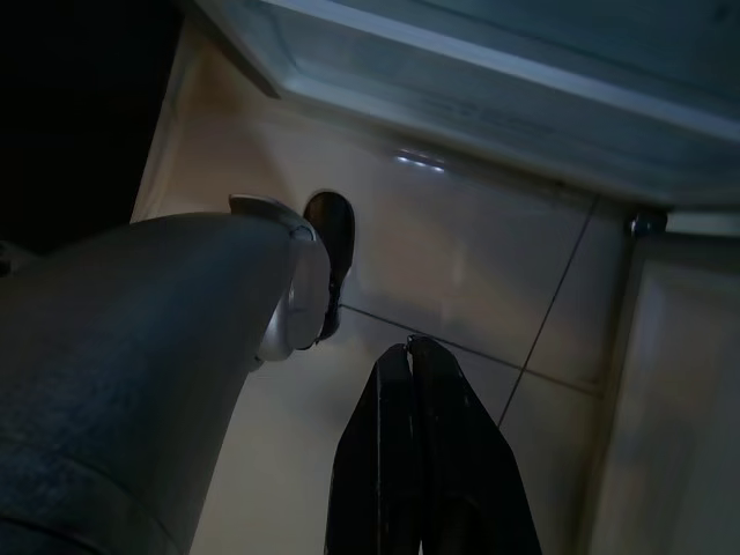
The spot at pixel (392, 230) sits 64.6 cm from the camera.
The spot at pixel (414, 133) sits 58.2 cm from the camera.
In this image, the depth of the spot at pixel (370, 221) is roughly 64.6 cm.
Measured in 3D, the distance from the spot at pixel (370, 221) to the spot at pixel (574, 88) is 33.3 cm.
